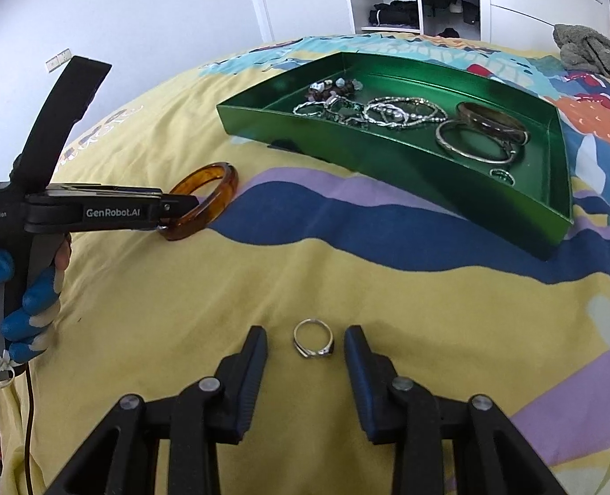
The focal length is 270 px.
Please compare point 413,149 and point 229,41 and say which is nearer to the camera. Point 413,149
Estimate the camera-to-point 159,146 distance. Roughly 29.6 cm
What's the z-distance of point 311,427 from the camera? Roughly 8.8 cm
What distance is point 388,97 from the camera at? Roughly 24.7 cm
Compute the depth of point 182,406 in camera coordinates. Roughly 6.3 cm
